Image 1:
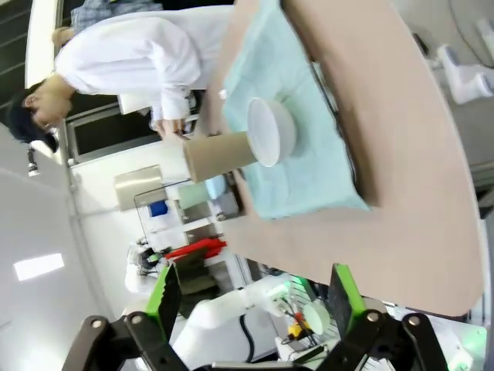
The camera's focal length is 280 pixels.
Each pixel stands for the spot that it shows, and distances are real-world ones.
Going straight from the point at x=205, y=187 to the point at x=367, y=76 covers 85.0 cm.
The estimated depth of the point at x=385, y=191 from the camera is 30.8 cm.
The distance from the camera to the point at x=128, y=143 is 455.3 cm.
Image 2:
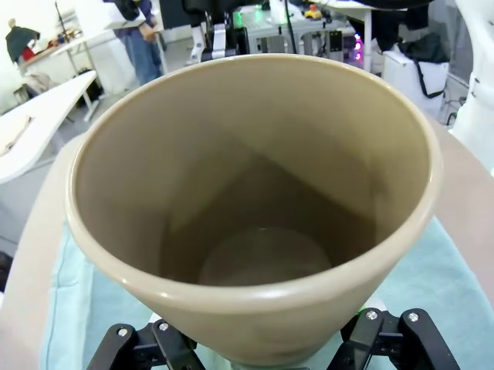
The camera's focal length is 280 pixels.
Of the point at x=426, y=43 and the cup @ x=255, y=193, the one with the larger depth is the point at x=426, y=43.
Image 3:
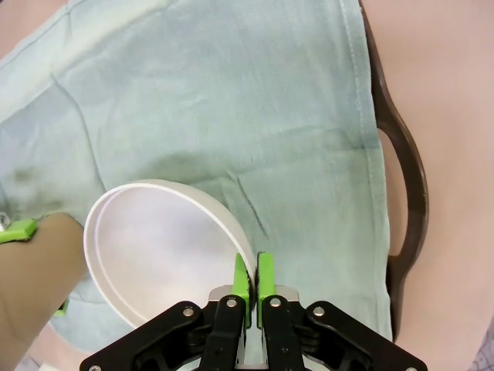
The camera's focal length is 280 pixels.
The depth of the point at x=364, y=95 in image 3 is 13.8 cm.
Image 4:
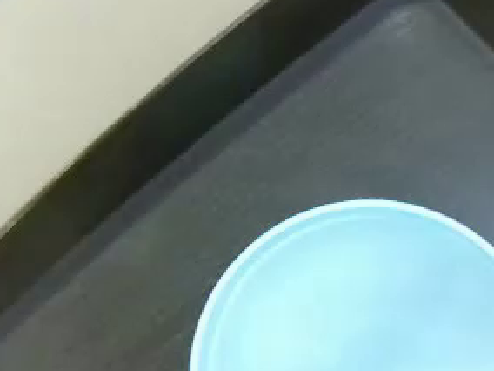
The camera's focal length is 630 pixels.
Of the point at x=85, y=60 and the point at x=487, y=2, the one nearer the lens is the point at x=487, y=2.
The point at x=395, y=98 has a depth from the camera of 24.9 cm.
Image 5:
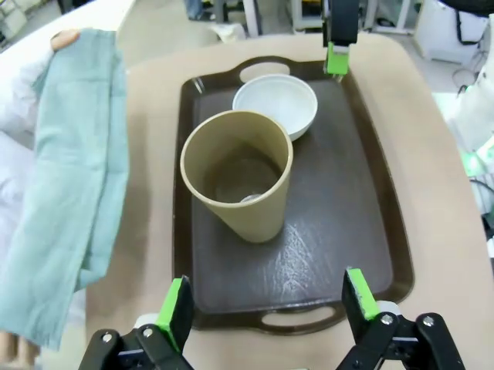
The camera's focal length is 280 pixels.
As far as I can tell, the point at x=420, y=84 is 42.6 cm from the camera.
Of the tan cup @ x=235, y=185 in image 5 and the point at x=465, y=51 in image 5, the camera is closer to the tan cup @ x=235, y=185 in image 5.
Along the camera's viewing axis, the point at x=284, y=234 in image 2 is 15.0 cm out.
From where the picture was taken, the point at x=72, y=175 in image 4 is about 26.5 cm away.
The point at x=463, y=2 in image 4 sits 24.3 cm from the camera.
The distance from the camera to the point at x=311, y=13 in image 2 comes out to 151.0 cm.
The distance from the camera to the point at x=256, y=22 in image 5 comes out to 138.0 cm.
